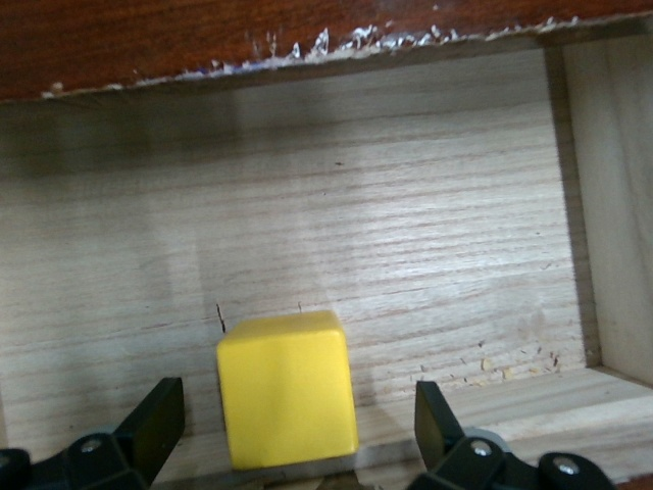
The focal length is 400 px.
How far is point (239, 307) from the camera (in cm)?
19.6
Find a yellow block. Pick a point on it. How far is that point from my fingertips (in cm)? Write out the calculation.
Where the fingertips would meet: pixel (303, 390), depth ≈ 16.4 cm
Yellow block: pixel (282, 364), depth ≈ 14.9 cm
Forward = object depth - fingertip depth = 14.9 - 16.4 = -1.5 cm
Right of the fingertips ≈ -0.7 cm
Down from the fingertips ≈ -1.5 cm
Total distance = √(forward² + right² + down²) = √((-1.5)² + (-0.7)² + (-1.5)²) = 2.2 cm
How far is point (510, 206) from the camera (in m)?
0.205
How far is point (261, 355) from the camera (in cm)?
14.9
